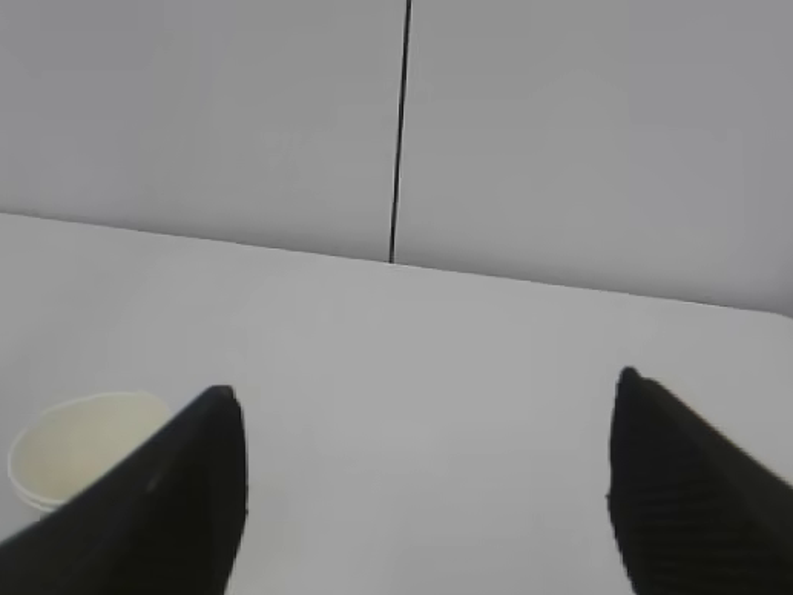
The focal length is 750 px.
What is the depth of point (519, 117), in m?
0.640
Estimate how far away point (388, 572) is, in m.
0.409
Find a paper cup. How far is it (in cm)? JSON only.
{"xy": [78, 447], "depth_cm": 36.9}
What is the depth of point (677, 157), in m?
0.643
